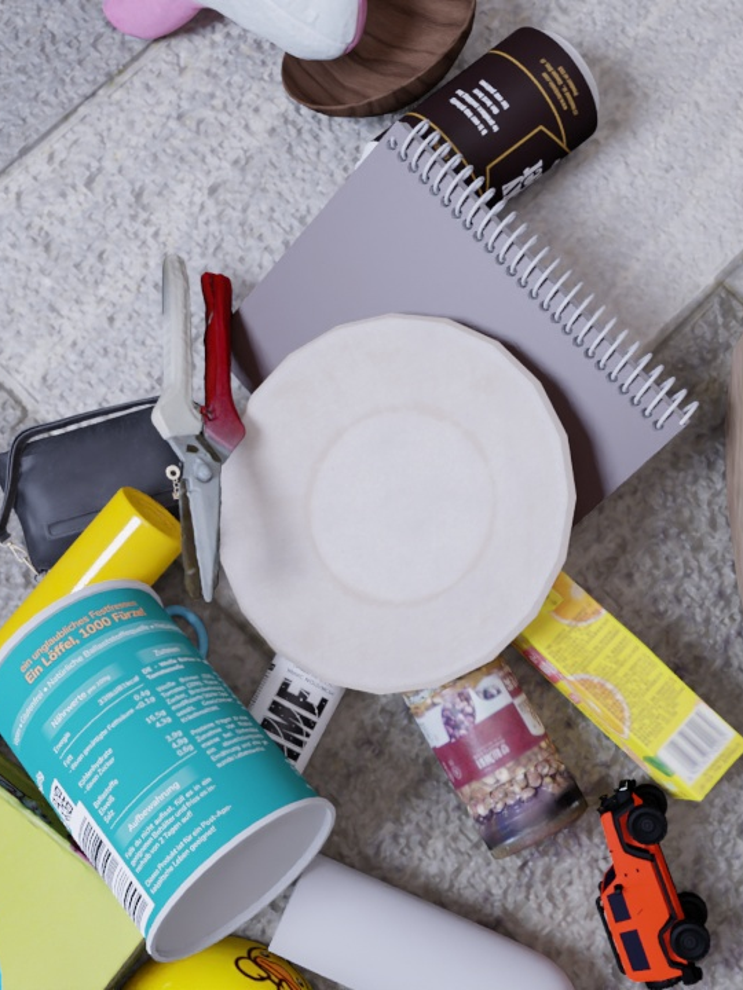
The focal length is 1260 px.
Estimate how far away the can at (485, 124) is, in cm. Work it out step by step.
Edges: (396, 124), (598, 95)
Real size ≈ 11.3 cm
Apparent size = √((598 − 396)² + (124 − 95)²) = 204 px
Distance from the camera = focal length × real size / apparent size = 1260 × 11.3 / 204 = 69.8 cm
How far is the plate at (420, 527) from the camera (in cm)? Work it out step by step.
Edges: (398, 316), (398, 693)
Real size ≈ 19.0 cm
Apparent size = 693 − 316 = 377 px
Distance from the camera = focal length × real size / apparent size = 1260 × 19.0 / 377 = 63.5 cm
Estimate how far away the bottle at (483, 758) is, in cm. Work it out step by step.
Edges: (455, 680), (546, 838)
Real size ≈ 9.3 cm
Apparent size = √((546 − 455)² + (838 − 680)²) = 182 px
Distance from the camera = focal length × real size / apparent size = 1260 × 9.3 / 182 = 64.4 cm
